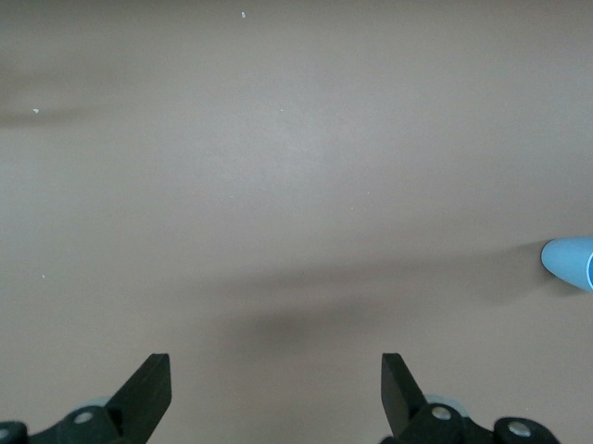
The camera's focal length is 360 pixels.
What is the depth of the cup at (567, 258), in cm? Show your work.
Actual size ≈ 6.2 cm
Opposite edges: (567, 238), (567, 281)
Size in pixels = 281 - 238 = 43 px
Depth = focal length · actual size / size in pixels = 360 · 6.2 / 43 = 51.9 cm
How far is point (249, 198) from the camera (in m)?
0.53
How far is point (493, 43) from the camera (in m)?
0.51
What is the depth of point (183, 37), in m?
0.51
